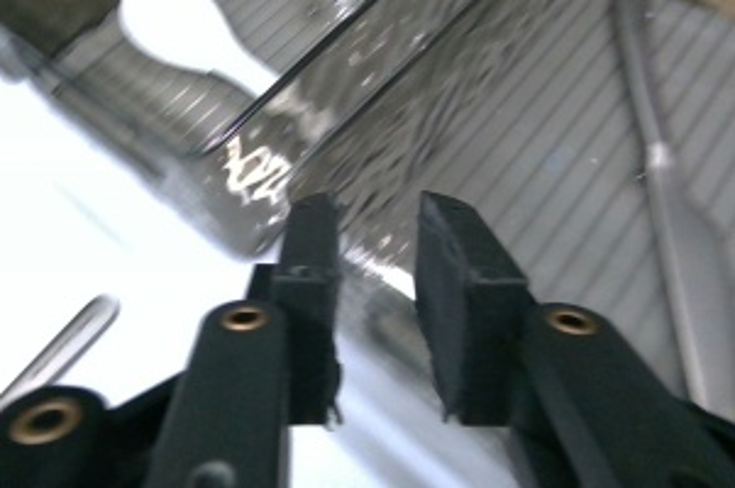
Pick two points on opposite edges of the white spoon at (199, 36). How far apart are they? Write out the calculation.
Physical span ≈ 3.5 cm
Endpoints: (172, 64), (220, 16)
Span in the image = √((220 - 172)² + (64 - 16)²) = 68 px
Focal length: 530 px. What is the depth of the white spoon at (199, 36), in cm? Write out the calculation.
Distance from the camera = focal length × physical span / span in the image = 530 × 3.5 / 68 = 27.3 cm
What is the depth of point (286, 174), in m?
0.193
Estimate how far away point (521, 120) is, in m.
0.236
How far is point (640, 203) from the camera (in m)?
0.211
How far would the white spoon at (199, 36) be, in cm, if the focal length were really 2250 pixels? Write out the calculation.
Distance from the camera = focal length × physical span / span in the image = 2250 × 3.5 / 68 = 115.8 cm
